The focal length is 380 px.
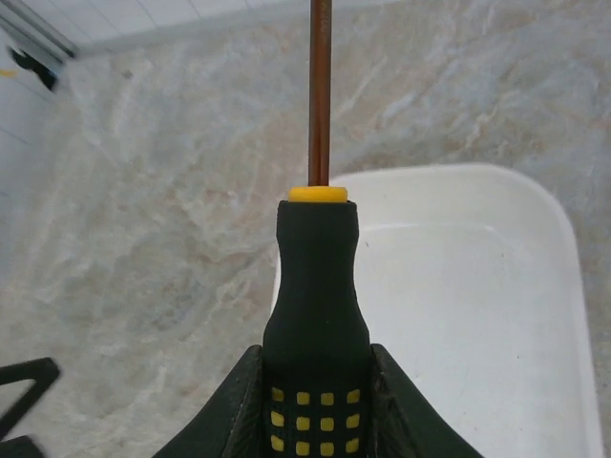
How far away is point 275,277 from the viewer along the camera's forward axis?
0.312 meters

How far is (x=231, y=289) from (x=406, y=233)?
0.155 metres

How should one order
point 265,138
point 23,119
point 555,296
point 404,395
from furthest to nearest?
point 23,119
point 265,138
point 555,296
point 404,395

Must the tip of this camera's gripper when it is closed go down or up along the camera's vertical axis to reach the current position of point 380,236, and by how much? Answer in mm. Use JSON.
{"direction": "up", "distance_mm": 30}

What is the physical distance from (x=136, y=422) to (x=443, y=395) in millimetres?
253

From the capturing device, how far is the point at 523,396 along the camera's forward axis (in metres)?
0.222

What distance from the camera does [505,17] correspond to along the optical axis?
311 millimetres

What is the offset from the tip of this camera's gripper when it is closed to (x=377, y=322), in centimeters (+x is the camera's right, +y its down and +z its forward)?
(4.7, 3.2, 17.3)

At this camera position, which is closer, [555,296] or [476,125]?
[555,296]

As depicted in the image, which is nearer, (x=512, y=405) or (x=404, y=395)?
(x=404, y=395)

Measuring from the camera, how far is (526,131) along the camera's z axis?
275 mm

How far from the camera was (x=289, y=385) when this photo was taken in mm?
74

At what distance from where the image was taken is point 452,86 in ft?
1.013

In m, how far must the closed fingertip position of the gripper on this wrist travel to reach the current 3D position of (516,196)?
0.171

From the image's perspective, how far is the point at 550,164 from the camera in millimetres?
262

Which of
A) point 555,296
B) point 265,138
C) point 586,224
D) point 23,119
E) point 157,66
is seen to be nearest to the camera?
point 555,296

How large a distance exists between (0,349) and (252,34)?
17.57 inches

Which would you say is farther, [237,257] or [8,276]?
[8,276]

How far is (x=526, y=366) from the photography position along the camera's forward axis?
8.89 inches

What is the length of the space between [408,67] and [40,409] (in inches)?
18.62

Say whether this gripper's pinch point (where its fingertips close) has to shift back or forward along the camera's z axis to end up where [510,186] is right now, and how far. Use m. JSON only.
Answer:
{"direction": "forward", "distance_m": 0.113}

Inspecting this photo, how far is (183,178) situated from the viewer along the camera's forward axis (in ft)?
1.269

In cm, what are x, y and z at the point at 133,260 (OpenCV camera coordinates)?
(-17.8, 3.2, 37.6)

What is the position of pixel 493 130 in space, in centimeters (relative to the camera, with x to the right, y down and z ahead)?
(14.1, -7.6, 28.4)

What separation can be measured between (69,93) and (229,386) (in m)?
0.598

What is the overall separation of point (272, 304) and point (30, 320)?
0.294 metres

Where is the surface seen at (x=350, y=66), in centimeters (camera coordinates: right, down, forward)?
(4.0, -15.6, 35.5)
